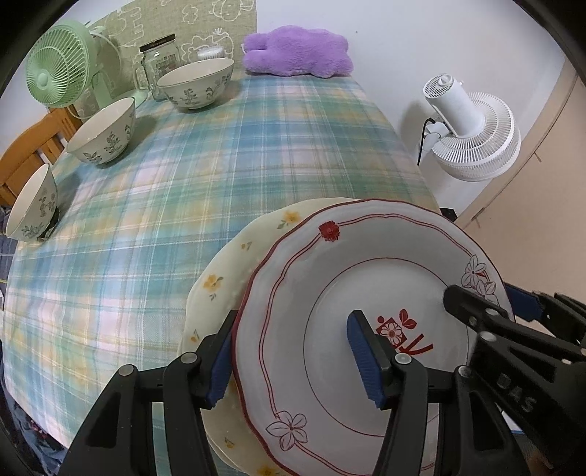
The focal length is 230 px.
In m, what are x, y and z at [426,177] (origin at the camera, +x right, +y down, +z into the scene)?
(0.559, -0.333, 0.800)

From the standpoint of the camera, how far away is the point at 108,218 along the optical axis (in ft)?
0.621

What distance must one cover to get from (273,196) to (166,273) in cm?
12.0

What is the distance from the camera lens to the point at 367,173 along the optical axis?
227 mm

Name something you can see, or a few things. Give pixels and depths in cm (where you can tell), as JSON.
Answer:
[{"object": "green desk fan", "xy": [59, 66]}, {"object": "glass jar", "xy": [159, 59]}, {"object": "plaid table", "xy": [227, 154], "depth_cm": 23.1}, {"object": "wooden chair", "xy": [33, 147]}, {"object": "purple plush", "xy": [297, 51]}]

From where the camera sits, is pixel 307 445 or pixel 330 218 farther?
pixel 330 218

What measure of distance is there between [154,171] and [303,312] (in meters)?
0.241

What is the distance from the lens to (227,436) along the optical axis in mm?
88

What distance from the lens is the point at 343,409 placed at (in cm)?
9.5

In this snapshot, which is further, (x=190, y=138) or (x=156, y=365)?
(x=190, y=138)

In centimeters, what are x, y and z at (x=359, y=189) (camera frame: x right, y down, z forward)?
(6.5, -6.6, 21.5)

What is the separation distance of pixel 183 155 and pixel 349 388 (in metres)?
0.284

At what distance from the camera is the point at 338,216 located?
12.6cm

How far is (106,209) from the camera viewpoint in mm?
194

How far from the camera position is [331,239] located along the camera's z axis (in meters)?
0.124

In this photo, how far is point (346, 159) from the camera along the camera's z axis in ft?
0.769

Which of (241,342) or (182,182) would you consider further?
(182,182)

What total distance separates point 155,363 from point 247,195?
16.8 centimetres
